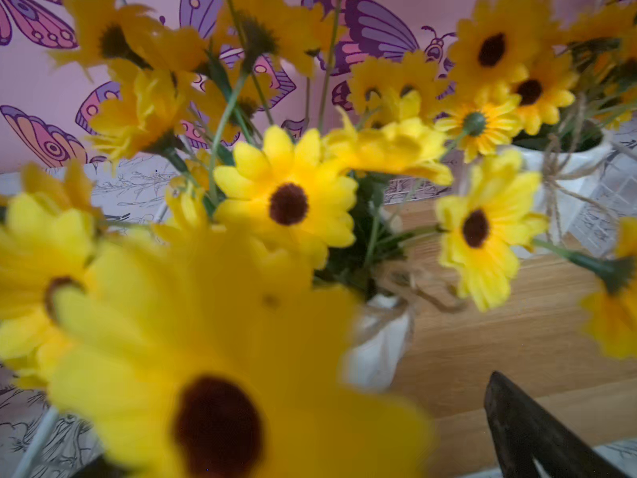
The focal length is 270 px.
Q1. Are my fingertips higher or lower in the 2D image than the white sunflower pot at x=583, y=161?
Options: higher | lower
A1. lower

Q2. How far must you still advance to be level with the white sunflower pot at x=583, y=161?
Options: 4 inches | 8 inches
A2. 4 inches

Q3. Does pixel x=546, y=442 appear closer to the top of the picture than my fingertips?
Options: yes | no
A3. no

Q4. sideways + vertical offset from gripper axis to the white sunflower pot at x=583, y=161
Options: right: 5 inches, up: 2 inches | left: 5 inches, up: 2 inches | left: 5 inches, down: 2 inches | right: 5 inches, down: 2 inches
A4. right: 5 inches, up: 2 inches

